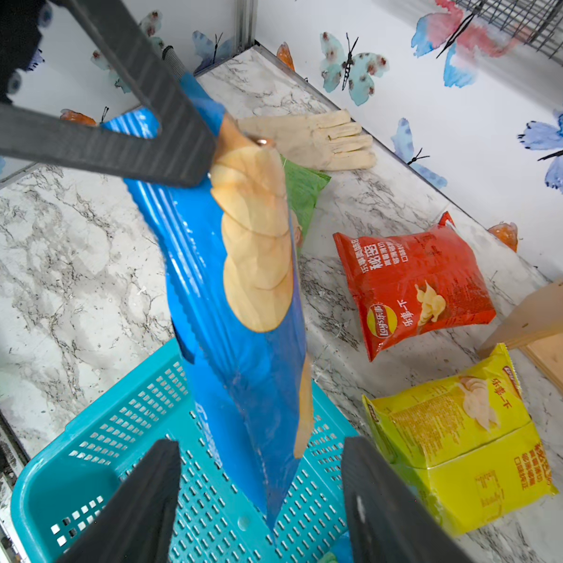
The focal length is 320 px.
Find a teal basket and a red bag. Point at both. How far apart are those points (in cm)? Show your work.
Teal basket: pixel (68, 482), depth: about 30.5 cm
Red bag: pixel (415, 278), depth: about 41.1 cm
Gap in the image plane: about 43.2 cm
Depth gap = 41.1 - 30.5 = 10.6 cm
Straight-line distance = sqrt(gap in the image plane^2 + depth gap^2) = sqrt(43.2^2 + 10.6^2) = 44.5 cm
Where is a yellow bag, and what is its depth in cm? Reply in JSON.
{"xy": [455, 435], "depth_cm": 34.3}
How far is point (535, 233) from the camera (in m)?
0.514
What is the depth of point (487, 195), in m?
0.539
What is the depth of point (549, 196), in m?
0.476
